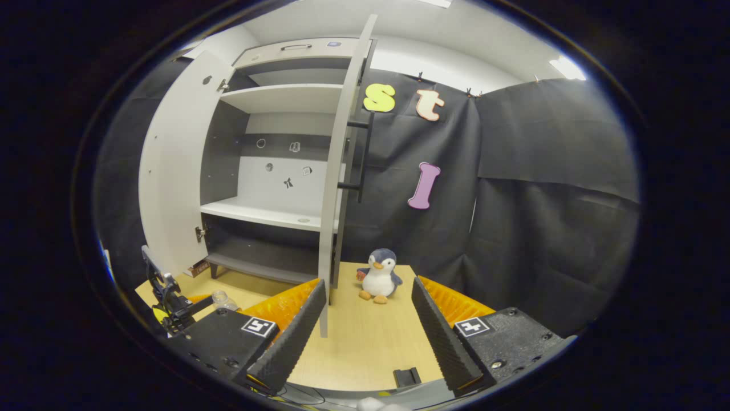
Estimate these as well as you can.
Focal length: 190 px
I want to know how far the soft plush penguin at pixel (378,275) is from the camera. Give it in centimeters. 65.2 cm
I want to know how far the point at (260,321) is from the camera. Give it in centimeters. 6.7 cm
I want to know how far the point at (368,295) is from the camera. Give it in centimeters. 66.0 cm
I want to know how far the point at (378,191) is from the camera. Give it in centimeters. 100.9 cm
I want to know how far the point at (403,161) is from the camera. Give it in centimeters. 99.6 cm
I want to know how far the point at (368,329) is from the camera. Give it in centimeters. 49.0 cm
